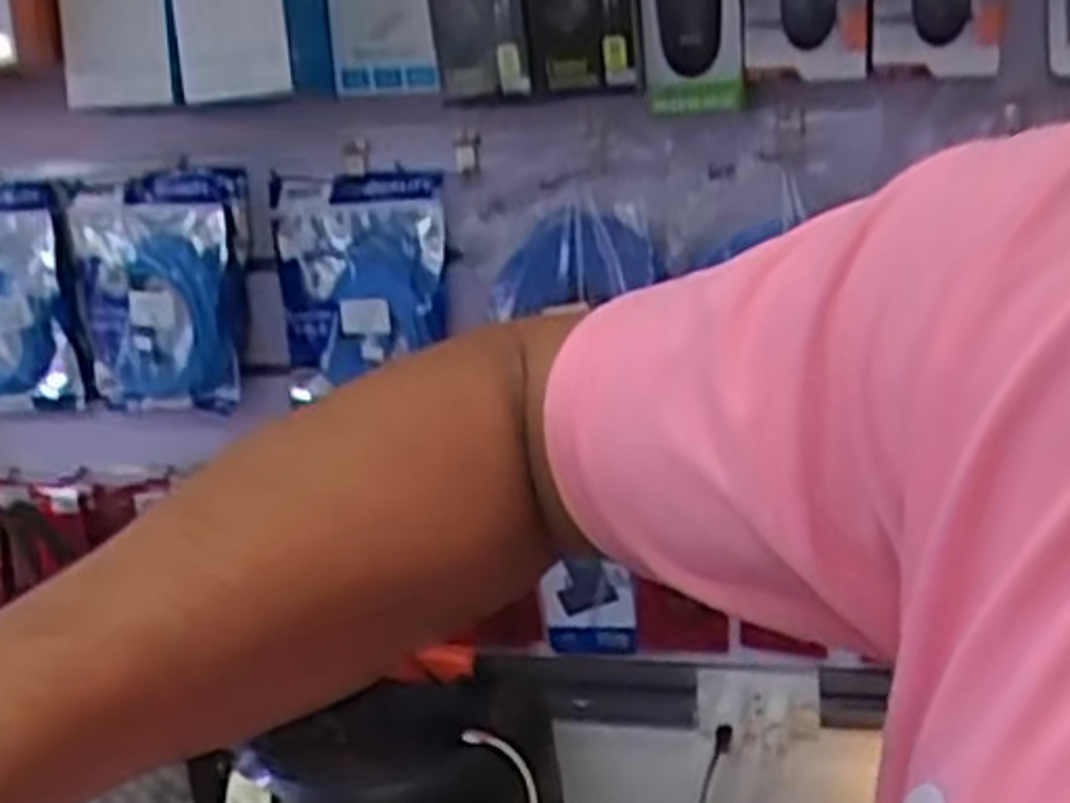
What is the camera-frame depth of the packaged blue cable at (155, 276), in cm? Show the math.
Opposite edges: (159, 171), (157, 409)
Real size across the line of sight ≈ 22.3 cm
Size in pixels = sqrt((159 - 157)^2 + (409 - 171)^2) = 238 px
Focal length ≈ 1280 px
Depth = focal length * real size / size in pixels = 1280 * 22.3 / 238 = 119.9 cm
